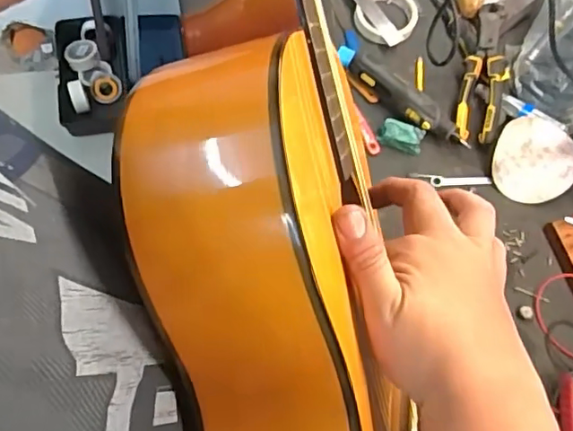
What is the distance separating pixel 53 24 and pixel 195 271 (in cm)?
158.5

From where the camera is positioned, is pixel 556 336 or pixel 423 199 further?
pixel 556 336

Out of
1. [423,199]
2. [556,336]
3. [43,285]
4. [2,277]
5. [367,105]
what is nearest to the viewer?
[2,277]

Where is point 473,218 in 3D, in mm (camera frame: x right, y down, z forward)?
(123, 2, 367)

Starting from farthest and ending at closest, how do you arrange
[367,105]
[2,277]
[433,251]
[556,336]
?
[367,105]
[556,336]
[433,251]
[2,277]

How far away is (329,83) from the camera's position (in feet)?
1.12

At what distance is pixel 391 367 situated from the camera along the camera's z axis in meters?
0.30

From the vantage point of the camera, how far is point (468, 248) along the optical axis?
346 mm

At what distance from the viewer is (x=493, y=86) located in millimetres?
776

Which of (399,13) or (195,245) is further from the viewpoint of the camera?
(399,13)

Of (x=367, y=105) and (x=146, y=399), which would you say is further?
(x=367, y=105)

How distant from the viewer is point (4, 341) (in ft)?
0.69

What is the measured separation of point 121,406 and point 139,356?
0.03 meters

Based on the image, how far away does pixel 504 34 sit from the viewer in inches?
33.89

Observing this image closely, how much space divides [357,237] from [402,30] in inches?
24.16

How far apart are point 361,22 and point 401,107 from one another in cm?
16.9

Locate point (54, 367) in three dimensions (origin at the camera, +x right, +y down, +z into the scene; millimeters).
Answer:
(-99, 65, 230)

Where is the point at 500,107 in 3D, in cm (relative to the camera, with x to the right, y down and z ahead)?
(30.5, -15.4, 79.0)

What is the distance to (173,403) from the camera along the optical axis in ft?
1.00

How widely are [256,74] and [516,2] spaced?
2.381 ft

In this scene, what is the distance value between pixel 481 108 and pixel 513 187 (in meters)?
0.12

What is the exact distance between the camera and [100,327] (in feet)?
0.89

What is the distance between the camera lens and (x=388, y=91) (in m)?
0.77
